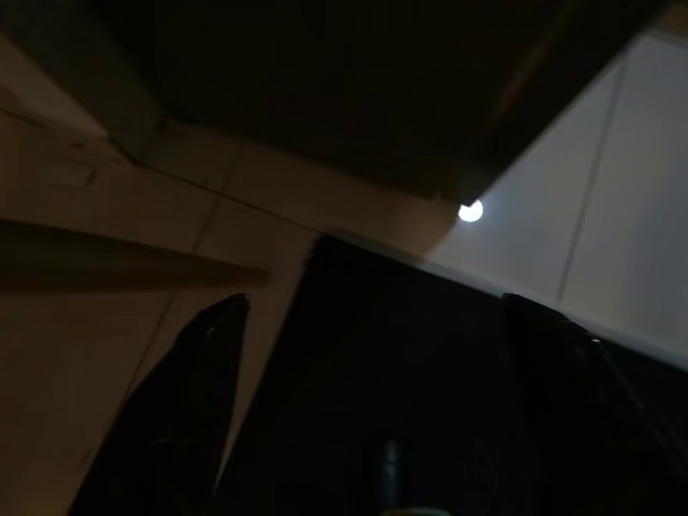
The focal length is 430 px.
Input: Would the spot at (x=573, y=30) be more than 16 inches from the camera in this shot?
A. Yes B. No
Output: B.
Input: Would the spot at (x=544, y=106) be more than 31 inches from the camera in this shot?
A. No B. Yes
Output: A.
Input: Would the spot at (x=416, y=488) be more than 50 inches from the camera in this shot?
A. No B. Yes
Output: A.
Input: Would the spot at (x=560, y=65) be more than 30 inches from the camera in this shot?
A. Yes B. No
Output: B.
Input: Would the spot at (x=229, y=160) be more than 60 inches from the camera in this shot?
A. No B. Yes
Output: A.
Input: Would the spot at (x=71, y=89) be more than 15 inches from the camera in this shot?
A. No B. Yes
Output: B.
